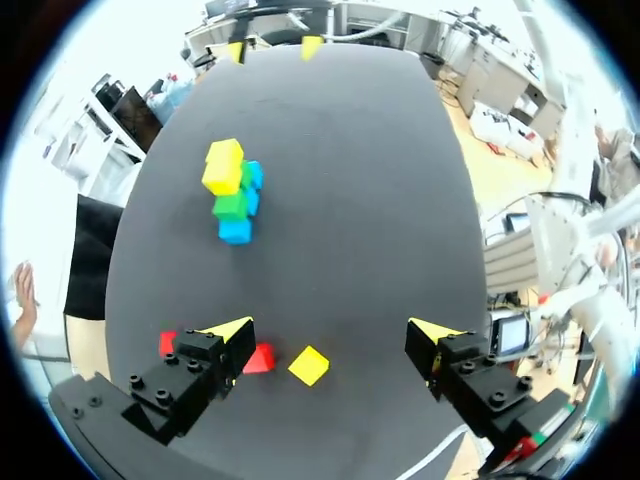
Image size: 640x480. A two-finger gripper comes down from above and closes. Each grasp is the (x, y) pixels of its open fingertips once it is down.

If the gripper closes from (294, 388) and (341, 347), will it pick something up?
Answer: Yes

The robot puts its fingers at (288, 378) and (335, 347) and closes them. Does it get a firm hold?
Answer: Yes

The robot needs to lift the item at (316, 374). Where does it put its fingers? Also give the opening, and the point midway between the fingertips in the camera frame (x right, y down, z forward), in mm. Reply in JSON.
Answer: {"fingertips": [[292, 347], [327, 376]], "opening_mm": 53, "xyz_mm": [-22, 136, 213]}

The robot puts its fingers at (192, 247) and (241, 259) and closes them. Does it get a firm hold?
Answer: No

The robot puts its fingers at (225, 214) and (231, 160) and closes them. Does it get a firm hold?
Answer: No

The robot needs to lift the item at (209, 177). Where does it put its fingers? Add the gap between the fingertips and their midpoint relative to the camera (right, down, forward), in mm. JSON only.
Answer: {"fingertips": [[206, 200], [255, 151]], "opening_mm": 85, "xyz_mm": [-120, -84, 226]}

